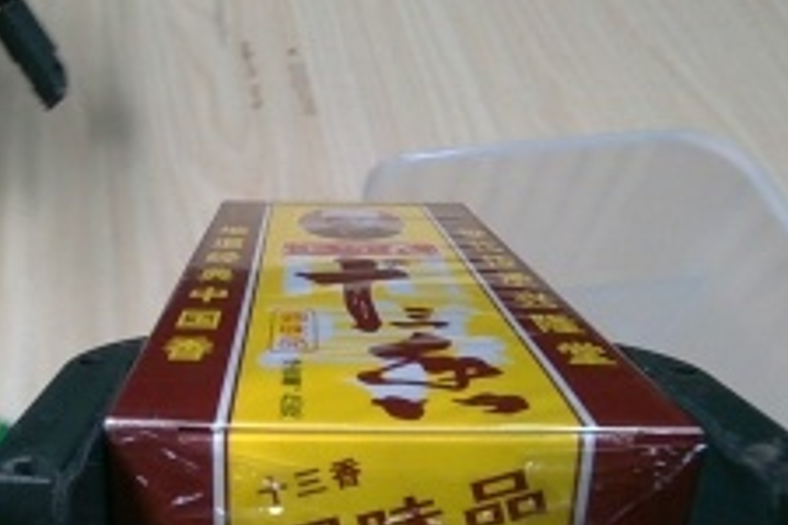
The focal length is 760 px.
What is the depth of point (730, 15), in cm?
44.0
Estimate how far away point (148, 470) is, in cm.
7.6
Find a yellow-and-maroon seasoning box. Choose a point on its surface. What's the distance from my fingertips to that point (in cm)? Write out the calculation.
Where the fingertips would meet: at (360, 395), depth: about 11.2 cm
Yellow-and-maroon seasoning box: at (401, 449), depth: about 7.5 cm
Forward = object depth - fingertip depth = 7.5 - 11.2 = -3.7 cm
Right of the fingertips: about 0.1 cm
Down from the fingertips: about 0.3 cm
Straight-line distance = sqrt(forward^2 + right^2 + down^2) = sqrt((-3.7)^2 + 0.1^2 + 0.3^2) = 3.7 cm
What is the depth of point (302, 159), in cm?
35.9
